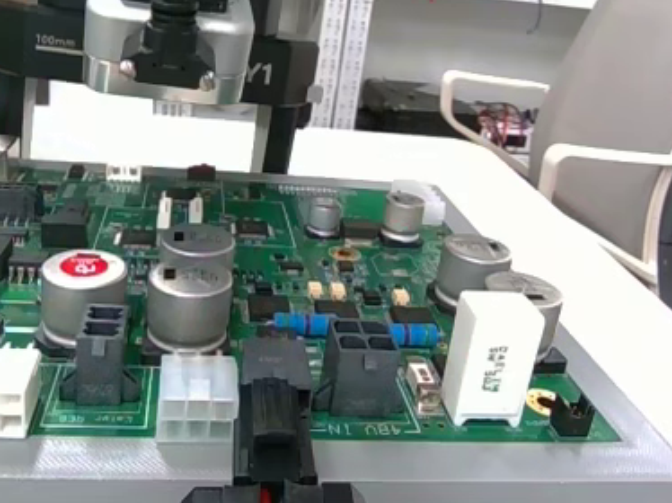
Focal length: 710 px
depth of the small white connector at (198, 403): 5 inches.
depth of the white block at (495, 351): 6 inches.
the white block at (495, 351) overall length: 1 inch.
